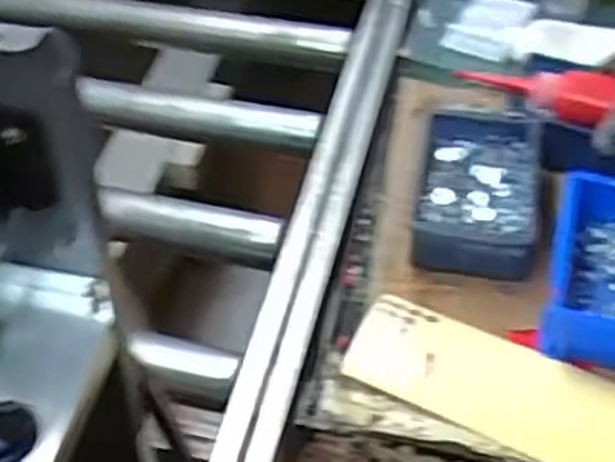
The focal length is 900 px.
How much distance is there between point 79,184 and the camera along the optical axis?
1.153ft

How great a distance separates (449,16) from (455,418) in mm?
503

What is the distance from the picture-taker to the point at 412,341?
649 millimetres

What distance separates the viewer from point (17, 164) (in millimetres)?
342

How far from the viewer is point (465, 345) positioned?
65.0 centimetres

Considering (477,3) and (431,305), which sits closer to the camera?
(431,305)

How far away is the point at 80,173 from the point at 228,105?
563mm

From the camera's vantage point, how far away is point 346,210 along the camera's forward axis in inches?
30.53

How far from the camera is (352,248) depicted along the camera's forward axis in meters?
0.727

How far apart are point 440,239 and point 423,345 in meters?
0.088

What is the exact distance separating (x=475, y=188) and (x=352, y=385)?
8.12 inches

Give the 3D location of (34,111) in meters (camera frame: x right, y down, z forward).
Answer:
(-0.101, -0.044, 0.326)

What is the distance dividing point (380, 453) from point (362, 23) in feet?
1.740

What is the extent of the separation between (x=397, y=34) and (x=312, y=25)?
94 millimetres

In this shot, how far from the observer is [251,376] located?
0.663 meters

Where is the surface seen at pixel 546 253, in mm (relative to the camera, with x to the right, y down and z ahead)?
(180, 17, 699)

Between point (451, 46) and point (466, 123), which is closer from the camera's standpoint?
point (466, 123)

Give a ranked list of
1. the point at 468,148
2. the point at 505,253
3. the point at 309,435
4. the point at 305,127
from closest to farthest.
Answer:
1. the point at 309,435
2. the point at 505,253
3. the point at 468,148
4. the point at 305,127

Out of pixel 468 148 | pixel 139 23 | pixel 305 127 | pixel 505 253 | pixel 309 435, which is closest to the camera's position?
pixel 309 435

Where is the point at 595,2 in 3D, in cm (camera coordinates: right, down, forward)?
(30.8, -24.5, 99.7)

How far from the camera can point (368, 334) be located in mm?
652

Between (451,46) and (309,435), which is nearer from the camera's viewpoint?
(309,435)

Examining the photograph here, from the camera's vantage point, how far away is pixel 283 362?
2.218ft
